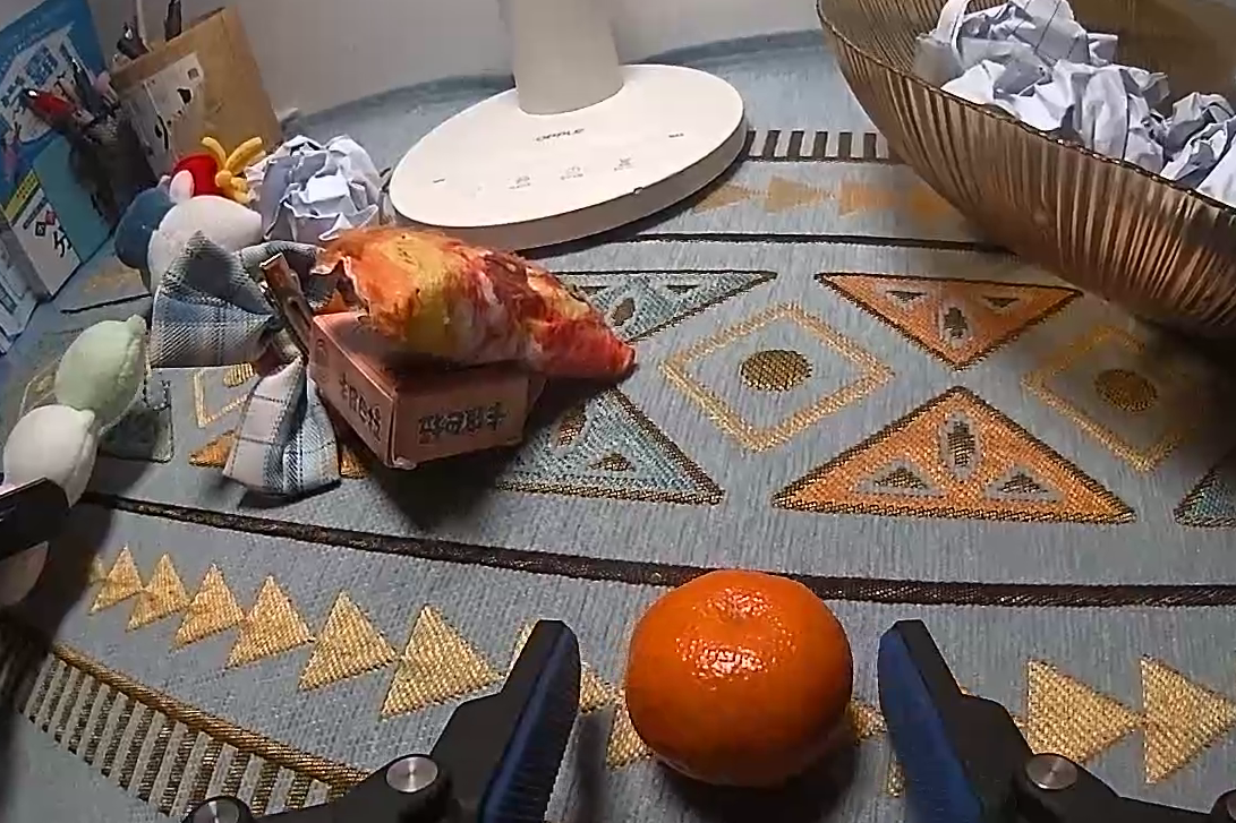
1. Would getting the mandarin to the small box at column 427, row 414 involve moving it closer to the camera or farther from the camera?
farther
2. would the mandarin travel farther from the camera or closer to it on its way to the snack bag at column 478, row 313?
farther
3. Against the mandarin, is the snack bag at column 478, row 313 positioned right or left in this shot?
left
4. Please say whether the mandarin is narrow enough for gripper fingers that open to 5 cm. Return a boolean.
True
5. For reaching the snack bag at column 478, row 313, does the mandarin go up or down in the picture?
up
6. Relative position in the image: is the mandarin right or left of the small box at column 427, row 414?
right
7. For moving the mandarin to the small box at column 427, row 414, state the direction in the image: up or down.
up
